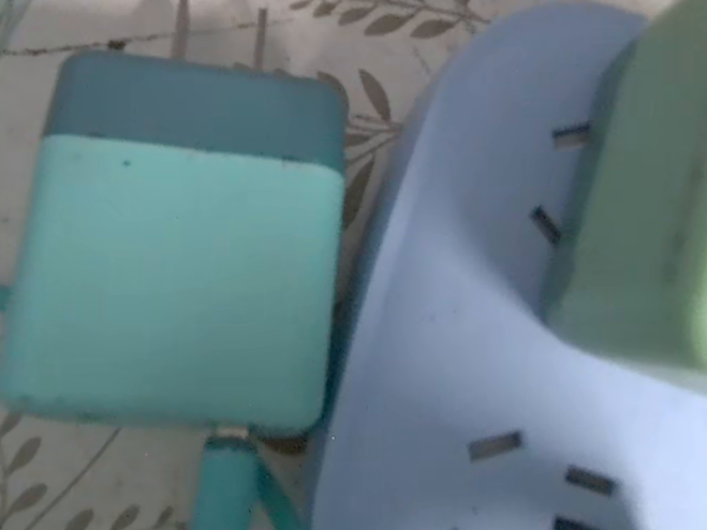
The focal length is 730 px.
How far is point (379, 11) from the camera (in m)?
0.133
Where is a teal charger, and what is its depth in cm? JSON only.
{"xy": [173, 288], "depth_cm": 9.3}
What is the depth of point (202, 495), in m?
0.089
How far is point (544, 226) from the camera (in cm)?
10.2
